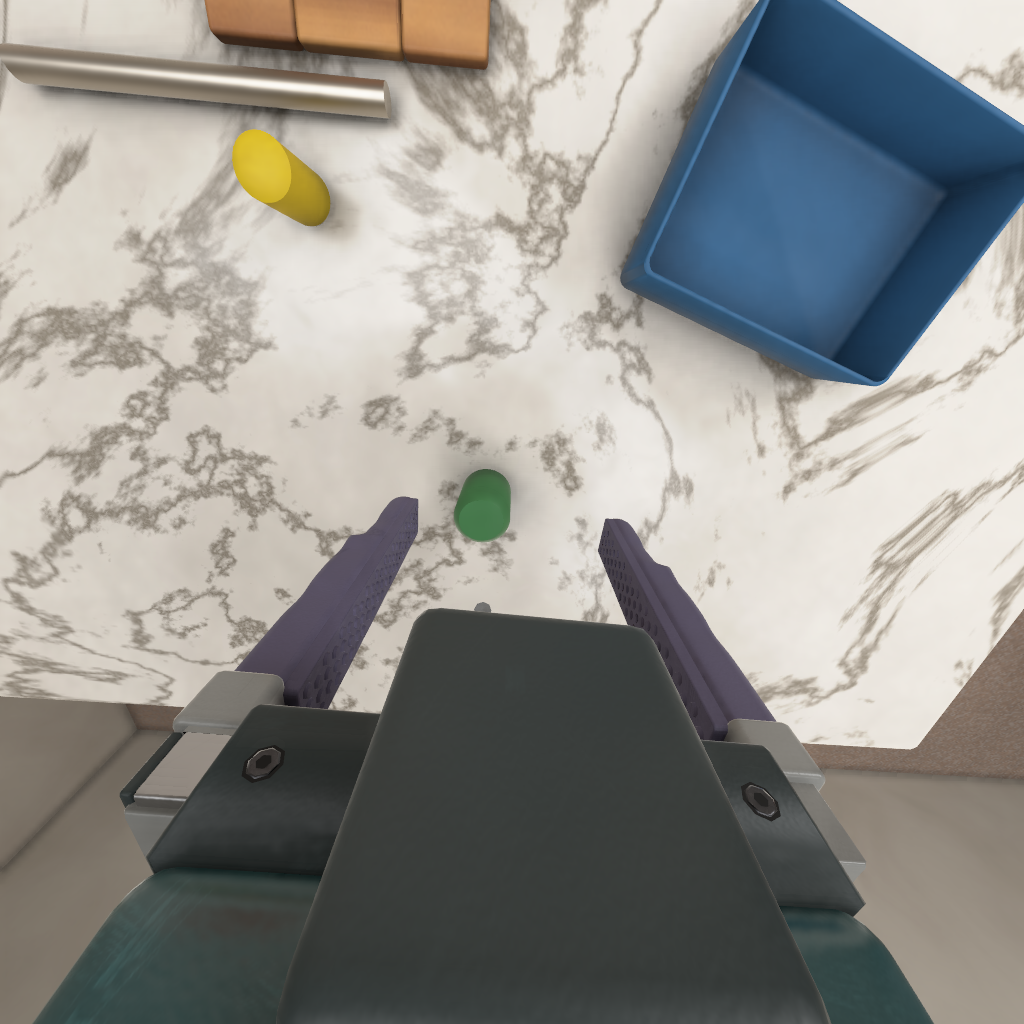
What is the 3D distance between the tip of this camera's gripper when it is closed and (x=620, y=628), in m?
0.120

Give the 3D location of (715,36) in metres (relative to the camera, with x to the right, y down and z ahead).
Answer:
(0.120, -0.281, 0.226)

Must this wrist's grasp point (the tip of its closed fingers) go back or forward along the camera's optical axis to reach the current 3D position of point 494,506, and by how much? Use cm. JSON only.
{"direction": "forward", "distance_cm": 11.8}

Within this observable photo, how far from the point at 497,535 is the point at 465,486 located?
0.165ft

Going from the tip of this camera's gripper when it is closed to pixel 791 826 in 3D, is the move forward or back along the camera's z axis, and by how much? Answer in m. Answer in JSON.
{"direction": "back", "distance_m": 0.118}

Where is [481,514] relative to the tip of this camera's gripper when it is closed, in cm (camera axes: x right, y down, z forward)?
(-2.2, -0.4, 12.0)

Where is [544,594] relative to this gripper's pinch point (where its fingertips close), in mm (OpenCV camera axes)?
(34, 79, 223)

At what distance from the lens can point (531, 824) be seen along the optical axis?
0.092 feet

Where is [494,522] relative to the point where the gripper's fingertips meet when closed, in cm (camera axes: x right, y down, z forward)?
(-1.3, 0.2, 12.3)

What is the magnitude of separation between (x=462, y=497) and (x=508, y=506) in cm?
3.6

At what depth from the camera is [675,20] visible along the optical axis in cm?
22.4

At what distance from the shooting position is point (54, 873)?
1208 mm

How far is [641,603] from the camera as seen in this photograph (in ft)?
0.386

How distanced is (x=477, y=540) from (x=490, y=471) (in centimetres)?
6.6

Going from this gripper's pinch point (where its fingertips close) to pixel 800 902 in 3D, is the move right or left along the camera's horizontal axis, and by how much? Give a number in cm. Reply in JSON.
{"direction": "right", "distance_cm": 3.3}

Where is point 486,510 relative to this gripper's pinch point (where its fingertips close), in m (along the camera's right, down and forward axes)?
(-0.019, -0.007, 0.119)

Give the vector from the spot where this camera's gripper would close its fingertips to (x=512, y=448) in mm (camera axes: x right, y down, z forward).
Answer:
(1, -61, 161)

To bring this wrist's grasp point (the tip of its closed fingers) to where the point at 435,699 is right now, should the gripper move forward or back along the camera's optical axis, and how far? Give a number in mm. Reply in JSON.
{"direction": "back", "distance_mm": 132}

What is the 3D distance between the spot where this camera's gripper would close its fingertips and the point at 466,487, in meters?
0.146

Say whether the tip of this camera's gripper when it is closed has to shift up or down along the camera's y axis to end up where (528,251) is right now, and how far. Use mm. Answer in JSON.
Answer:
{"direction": "up", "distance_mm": 190}
